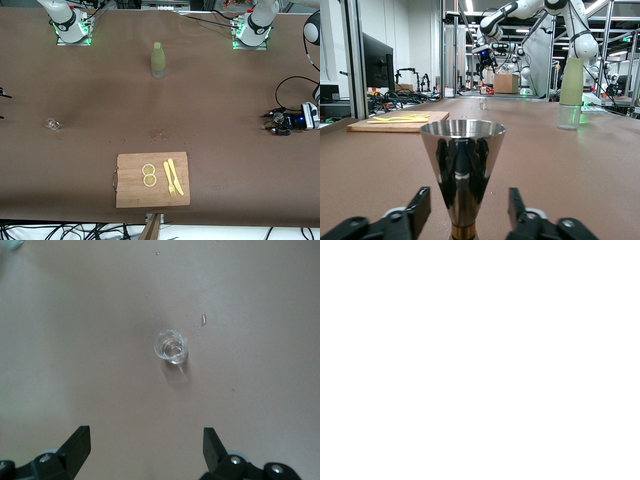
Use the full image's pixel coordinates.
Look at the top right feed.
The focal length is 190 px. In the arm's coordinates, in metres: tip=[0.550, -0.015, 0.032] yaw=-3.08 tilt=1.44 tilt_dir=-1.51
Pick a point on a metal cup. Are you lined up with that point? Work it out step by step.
Metal cup: pixel (462, 182)
Going straight down, the gripper lands at: (469, 195)
Gap right in the picture ≈ -0.001 m
Gap up in the picture ≈ -0.047 m, after correcting for the viewing angle (in raw pixels, the point is above the landing spot)
Picture right, in the arm's axes = (cos(yaw), sin(yaw)) = (cos(-3.08), sin(-3.08)) = (-0.998, -0.062)
Picture up, in the arm's axes = (-sin(yaw), cos(yaw)) = (0.062, -0.998)
Move = gap right × picture right + gap up × picture up = -0.001 × (-0.998, -0.062) + (-0.047) × (0.062, -0.998) = (-0.002, 0.047) m
New position = tip + move = (0.550, -0.015) + (-0.002, 0.047) = (0.548, 0.032) m
Distance to move = √((-0.002)² + 0.047²) = 0.047 m
Lined up (within 0.02 m)? 0.047 ≥ 0.02, so no
